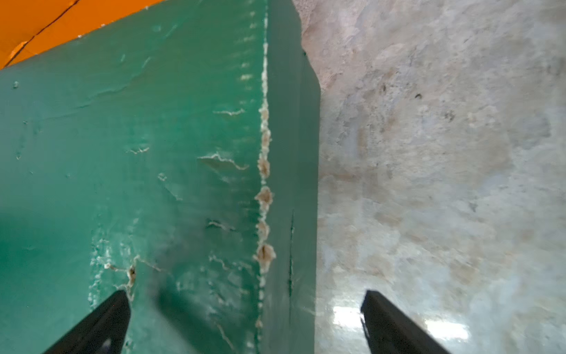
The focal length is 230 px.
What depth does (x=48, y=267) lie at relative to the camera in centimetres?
13.1

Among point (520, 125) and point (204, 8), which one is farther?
point (520, 125)

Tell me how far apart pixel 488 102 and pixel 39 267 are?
302 mm

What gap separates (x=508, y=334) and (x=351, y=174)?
4.77 inches

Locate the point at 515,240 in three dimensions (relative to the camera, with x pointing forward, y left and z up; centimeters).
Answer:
(15.7, -13.3, -3.4)

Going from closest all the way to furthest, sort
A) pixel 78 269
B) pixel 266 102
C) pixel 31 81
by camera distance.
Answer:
pixel 266 102
pixel 78 269
pixel 31 81

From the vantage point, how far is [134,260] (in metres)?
0.108

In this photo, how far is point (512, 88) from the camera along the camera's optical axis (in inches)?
6.18

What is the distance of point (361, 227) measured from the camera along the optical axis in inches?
7.21

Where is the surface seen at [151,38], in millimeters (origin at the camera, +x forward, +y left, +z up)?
(105, 64, 63)

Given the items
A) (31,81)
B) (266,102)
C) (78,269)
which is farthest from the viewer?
(31,81)

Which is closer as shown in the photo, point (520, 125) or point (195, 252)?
point (195, 252)

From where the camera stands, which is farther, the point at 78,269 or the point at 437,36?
the point at 437,36

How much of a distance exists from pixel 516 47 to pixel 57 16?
1.135 ft

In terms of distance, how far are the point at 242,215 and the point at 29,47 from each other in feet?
0.999

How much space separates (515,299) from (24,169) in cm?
32.3

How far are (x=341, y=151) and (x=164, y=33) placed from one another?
0.138 meters

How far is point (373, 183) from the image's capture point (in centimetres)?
18.1

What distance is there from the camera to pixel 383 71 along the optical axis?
178 millimetres

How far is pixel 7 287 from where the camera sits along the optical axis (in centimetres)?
14.7

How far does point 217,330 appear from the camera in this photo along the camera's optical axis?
91 mm

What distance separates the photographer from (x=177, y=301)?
99mm

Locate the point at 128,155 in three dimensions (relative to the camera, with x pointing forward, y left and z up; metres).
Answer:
(0.108, 0.078, 0.010)
